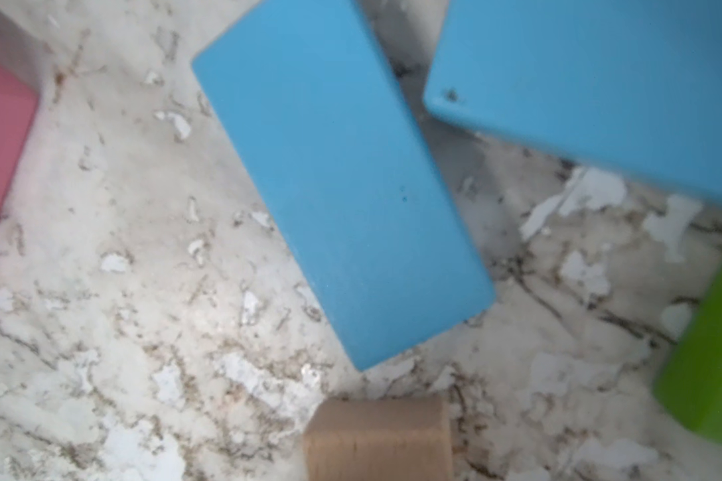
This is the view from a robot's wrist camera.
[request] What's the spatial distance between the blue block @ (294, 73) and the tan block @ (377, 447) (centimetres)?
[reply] Around 6.3cm
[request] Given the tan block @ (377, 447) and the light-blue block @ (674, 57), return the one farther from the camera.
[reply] The tan block
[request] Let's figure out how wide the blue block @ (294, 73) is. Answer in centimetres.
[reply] Around 2.8cm
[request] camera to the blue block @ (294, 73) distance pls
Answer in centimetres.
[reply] Around 7.2cm
